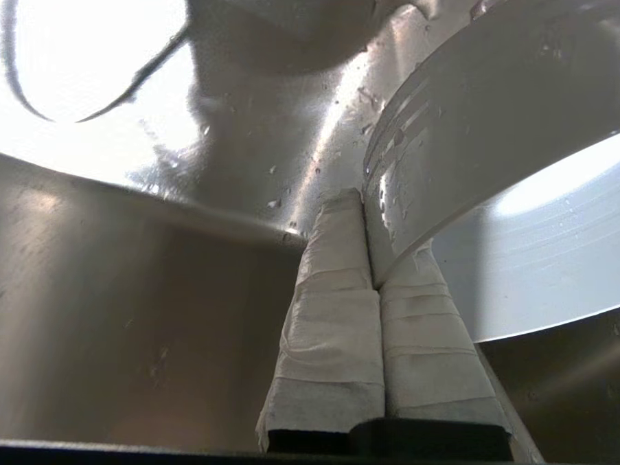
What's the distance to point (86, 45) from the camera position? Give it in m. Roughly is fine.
0.20 metres.
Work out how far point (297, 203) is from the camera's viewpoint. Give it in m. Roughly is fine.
0.28 metres.
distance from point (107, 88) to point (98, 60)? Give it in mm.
14 millimetres.
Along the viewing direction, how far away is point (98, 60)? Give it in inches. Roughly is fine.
8 inches.
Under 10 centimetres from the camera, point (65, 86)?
No.
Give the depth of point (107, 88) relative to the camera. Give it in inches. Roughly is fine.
9 inches.
